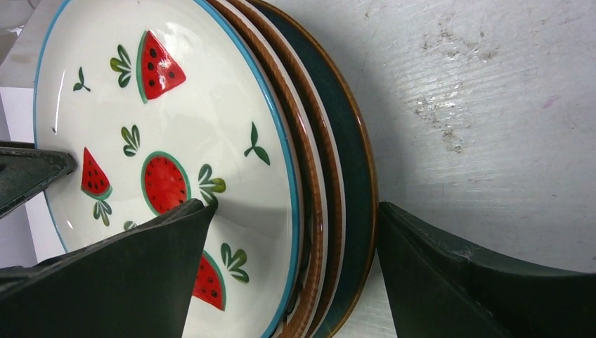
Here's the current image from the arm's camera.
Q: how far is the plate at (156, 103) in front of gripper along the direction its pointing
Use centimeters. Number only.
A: 4.4
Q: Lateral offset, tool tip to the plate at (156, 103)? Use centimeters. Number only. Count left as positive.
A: +6.9
